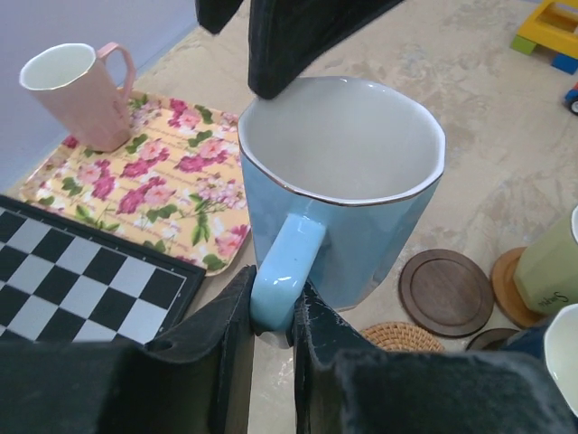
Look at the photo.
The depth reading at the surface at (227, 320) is 9.1 cm.
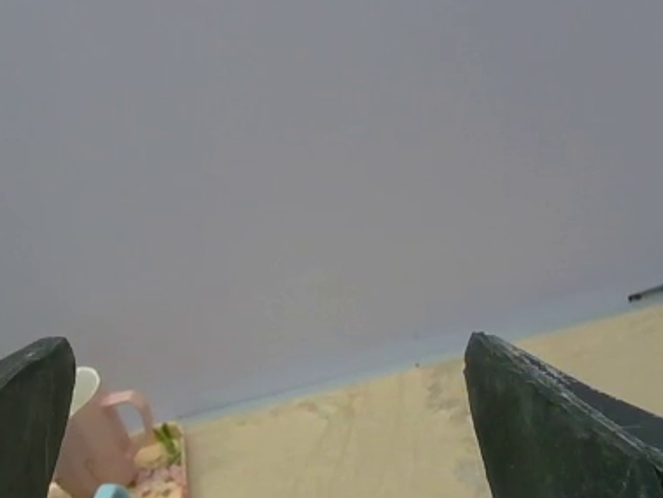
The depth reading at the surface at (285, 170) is 61.7 cm.
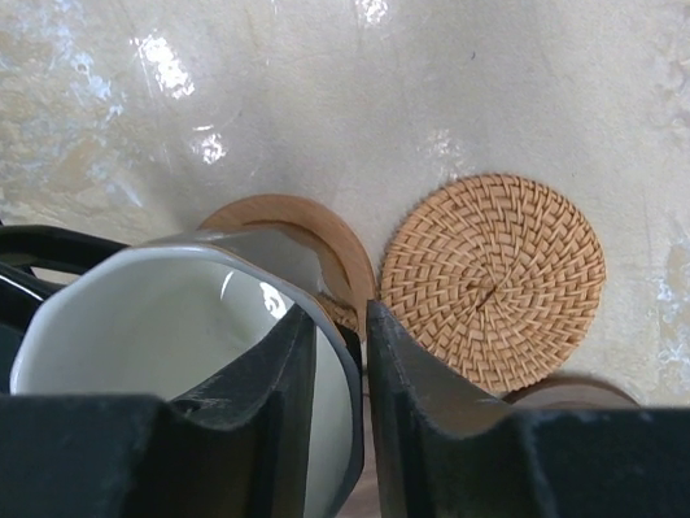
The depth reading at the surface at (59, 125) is 22.3 cm.
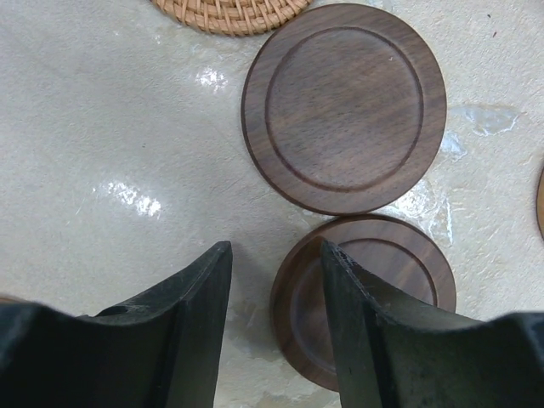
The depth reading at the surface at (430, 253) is 15.9 cm.
